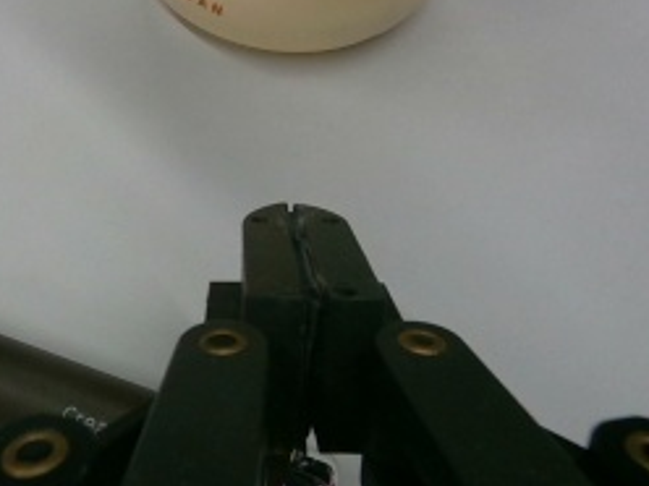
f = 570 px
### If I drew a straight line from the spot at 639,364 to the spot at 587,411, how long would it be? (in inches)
Somewhere around 0.8 inches.

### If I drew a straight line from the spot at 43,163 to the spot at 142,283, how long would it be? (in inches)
Somewhere around 1.8 inches.

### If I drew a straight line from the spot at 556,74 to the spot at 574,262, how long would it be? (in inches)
Somewhere around 2.7 inches.

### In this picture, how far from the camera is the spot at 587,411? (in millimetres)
Its depth is about 147 millimetres.

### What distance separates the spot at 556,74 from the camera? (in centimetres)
Approximately 19.5 centimetres.

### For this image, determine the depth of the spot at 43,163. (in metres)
It's about 0.148 metres away.

